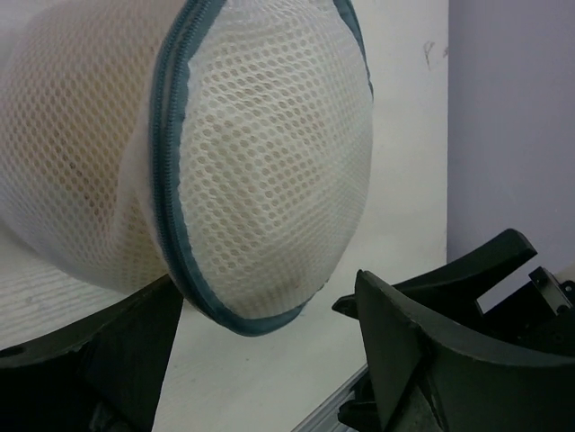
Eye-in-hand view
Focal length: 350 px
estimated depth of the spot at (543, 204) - 24.1 inches
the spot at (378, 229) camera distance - 19.1 inches
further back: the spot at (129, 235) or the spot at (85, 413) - the spot at (129, 235)
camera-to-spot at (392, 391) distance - 4.0 inches
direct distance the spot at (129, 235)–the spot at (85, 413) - 2.7 inches
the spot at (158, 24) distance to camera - 4.5 inches
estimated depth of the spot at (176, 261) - 4.3 inches
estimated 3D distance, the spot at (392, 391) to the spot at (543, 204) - 26.0 inches
